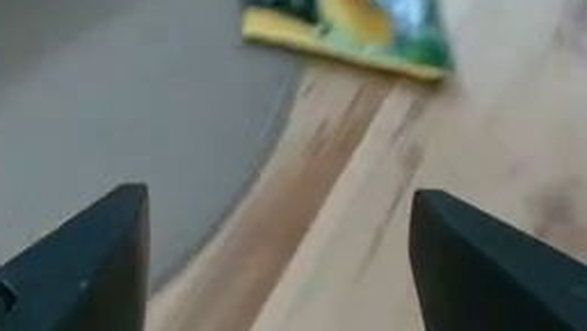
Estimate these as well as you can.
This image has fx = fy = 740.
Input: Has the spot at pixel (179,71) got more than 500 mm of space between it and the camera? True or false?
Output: False
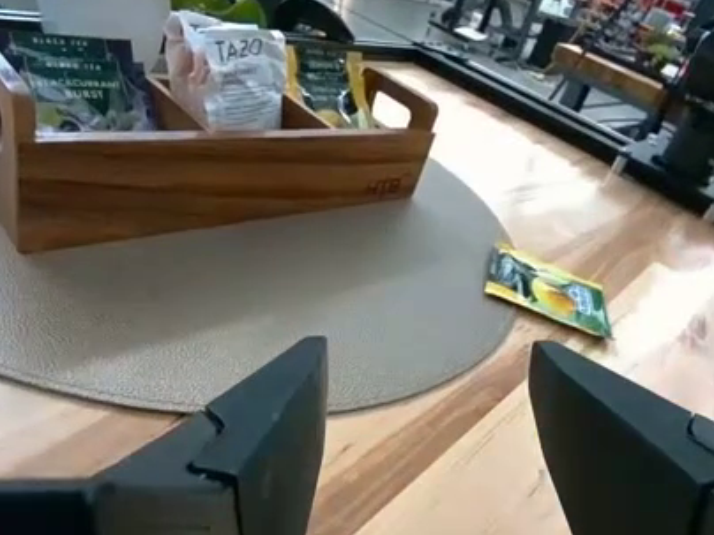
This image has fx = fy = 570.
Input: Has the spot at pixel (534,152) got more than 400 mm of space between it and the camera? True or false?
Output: True
